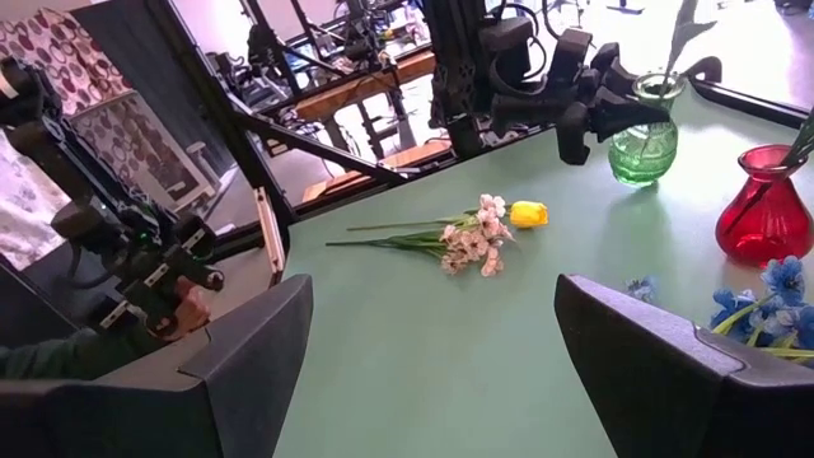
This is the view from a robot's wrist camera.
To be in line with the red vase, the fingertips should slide thirty centimetres right.
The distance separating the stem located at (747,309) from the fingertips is twenty-seven centimetres.
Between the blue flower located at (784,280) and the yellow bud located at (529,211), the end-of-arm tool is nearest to the blue flower.
